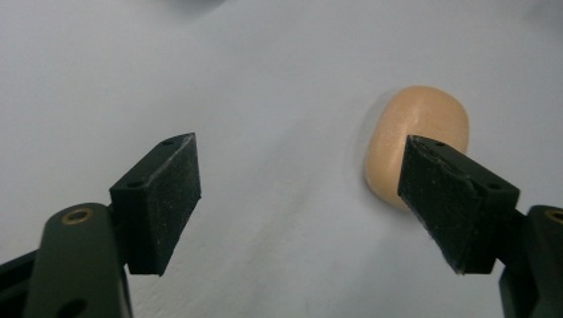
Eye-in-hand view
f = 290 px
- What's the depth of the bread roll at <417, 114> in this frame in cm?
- About 19.0 cm
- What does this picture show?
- It shows a robot gripper's two dark fingers open above a light surface, with one rounded tan object next to the right finger.
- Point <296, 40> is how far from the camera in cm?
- About 24.2 cm
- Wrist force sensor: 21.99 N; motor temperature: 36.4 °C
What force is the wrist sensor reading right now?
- The wrist force sensor reads 21.99 N.
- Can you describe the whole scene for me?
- Two dark gripper fingers reach in from the lower left and lower right over a pale, plain surface. A smooth, rounded, tan-orange object lies on the right, partly hidden behind the right finger. The rest of the surface in view is mostly bare, with some soft shadows.
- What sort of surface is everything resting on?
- It is a plain, pale grey-white surface.
